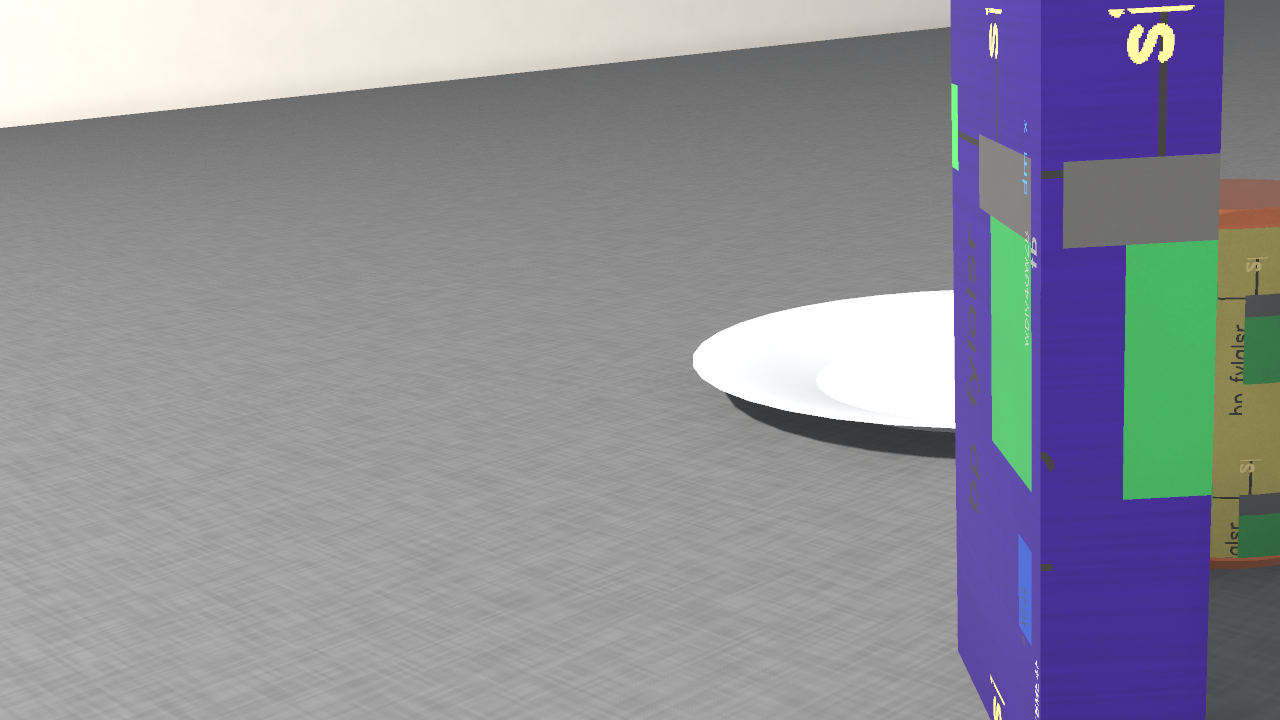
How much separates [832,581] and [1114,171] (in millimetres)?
212

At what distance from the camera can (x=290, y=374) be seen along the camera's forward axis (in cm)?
81.6

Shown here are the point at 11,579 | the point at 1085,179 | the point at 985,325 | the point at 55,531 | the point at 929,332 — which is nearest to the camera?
the point at 1085,179

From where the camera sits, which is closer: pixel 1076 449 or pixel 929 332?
pixel 1076 449

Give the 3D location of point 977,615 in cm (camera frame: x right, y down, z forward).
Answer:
(8.6, 6.5, 41.5)

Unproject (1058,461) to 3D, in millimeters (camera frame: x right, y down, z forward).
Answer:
(86, 21, 336)

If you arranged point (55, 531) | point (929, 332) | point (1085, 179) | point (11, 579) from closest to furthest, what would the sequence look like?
1. point (1085, 179)
2. point (11, 579)
3. point (55, 531)
4. point (929, 332)

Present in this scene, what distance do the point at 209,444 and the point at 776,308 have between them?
0.34m

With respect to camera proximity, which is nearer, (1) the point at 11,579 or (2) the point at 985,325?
(2) the point at 985,325

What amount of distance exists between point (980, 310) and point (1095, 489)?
6.6 centimetres

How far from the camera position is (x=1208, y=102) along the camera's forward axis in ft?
1.05

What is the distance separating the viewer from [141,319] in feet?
3.21

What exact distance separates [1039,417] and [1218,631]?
15.3cm

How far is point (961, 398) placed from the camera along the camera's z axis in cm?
42.0

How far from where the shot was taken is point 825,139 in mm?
1747

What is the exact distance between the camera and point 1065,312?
0.33 metres

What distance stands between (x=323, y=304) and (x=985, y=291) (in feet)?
2.19

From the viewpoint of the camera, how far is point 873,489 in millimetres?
588

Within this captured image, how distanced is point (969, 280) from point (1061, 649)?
0.10 metres

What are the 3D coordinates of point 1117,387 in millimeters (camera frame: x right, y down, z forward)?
(97, 6, 332)

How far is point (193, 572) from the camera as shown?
0.54m

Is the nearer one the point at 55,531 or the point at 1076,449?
the point at 1076,449

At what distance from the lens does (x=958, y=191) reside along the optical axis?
0.41 meters
